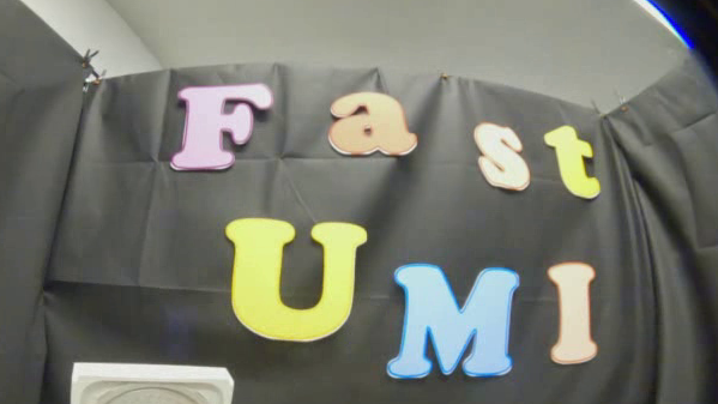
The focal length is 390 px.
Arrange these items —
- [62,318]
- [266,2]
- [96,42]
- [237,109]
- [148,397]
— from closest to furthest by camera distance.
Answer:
1. [148,397]
2. [62,318]
3. [237,109]
4. [96,42]
5. [266,2]

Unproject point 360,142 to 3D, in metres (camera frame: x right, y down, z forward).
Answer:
(0.013, -0.202, 1.152)

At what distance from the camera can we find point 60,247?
2.768 ft

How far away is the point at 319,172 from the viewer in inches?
43.15

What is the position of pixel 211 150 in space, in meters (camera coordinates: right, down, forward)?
(-0.428, -0.187, 1.090)

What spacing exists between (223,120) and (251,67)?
11.28 inches

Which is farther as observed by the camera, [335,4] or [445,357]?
[335,4]

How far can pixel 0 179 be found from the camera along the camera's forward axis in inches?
25.94

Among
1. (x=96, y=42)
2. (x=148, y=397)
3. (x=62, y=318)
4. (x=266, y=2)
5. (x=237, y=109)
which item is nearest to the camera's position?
(x=148, y=397)

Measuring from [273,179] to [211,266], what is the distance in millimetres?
333

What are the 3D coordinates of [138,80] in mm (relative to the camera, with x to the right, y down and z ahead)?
(-735, -549, 1184)

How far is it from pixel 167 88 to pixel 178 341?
961mm

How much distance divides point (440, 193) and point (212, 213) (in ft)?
2.12

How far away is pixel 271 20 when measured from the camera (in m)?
2.68

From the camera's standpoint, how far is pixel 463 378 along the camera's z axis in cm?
91.4

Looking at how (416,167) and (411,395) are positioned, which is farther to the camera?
(416,167)

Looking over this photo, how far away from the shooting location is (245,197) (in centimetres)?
103.3

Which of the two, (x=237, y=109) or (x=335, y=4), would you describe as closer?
(x=237, y=109)

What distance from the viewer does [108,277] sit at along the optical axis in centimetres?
84.7

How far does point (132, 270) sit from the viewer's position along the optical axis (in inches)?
34.40

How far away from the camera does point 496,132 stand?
1.20 meters

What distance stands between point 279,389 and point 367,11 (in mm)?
2779

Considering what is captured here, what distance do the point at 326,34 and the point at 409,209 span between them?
2.34 metres
